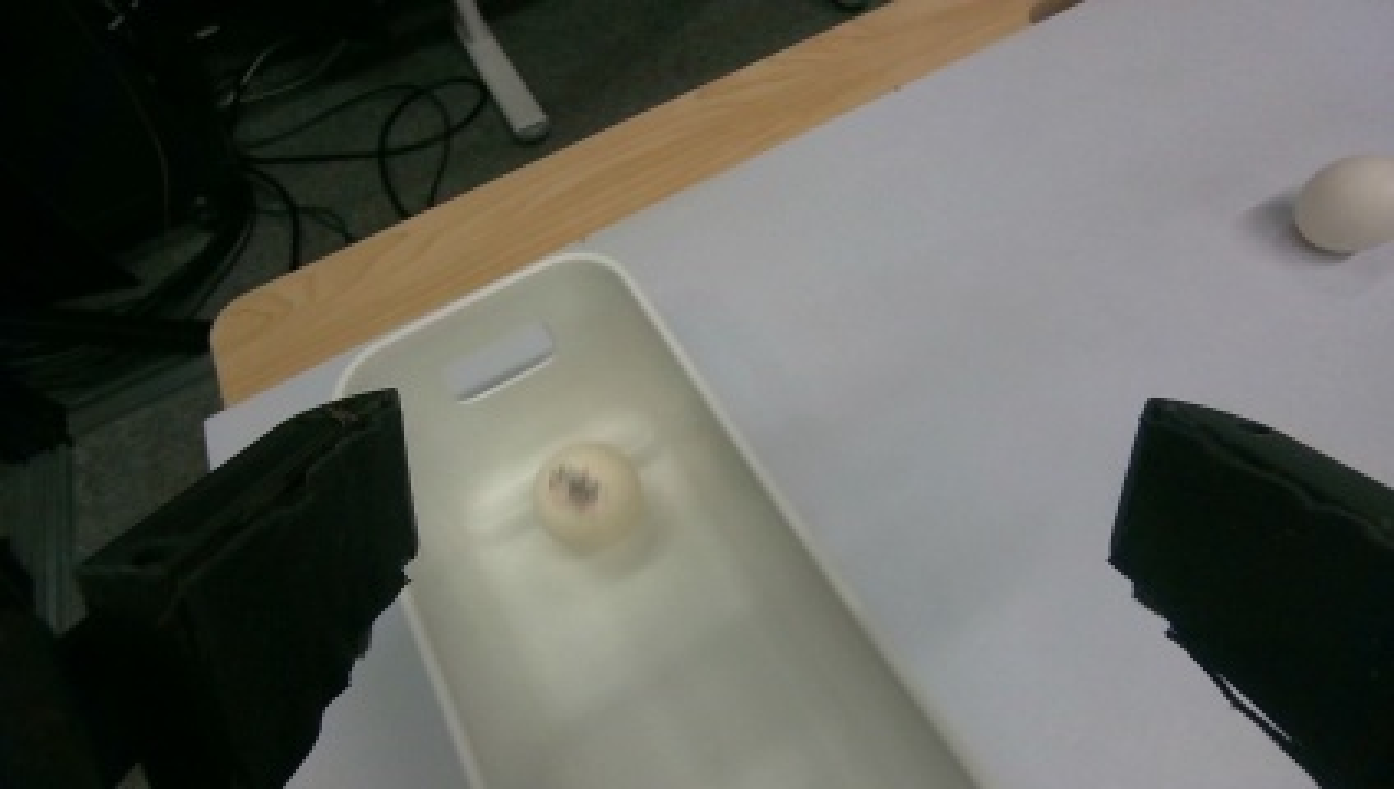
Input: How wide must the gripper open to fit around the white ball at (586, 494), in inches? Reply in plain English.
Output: Measured across, the white ball at (586, 494) comes to 1.5 inches.
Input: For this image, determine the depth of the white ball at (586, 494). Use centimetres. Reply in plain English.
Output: Relative to the camera, the white ball at (586, 494) sits at a depth of 25.4 centimetres.
